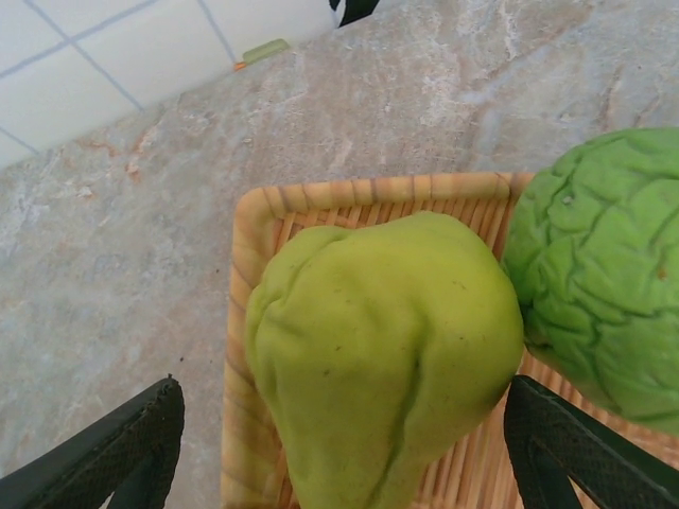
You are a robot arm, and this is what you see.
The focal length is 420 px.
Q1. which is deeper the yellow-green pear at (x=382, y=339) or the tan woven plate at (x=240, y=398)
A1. the tan woven plate

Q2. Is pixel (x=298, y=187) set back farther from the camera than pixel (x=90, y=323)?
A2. no

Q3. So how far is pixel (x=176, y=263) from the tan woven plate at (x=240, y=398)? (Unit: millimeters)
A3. 90 mm

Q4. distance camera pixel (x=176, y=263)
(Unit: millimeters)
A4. 192 mm

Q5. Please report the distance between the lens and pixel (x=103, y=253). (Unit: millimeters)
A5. 205 mm

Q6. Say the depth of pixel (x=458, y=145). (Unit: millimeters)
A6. 175 mm

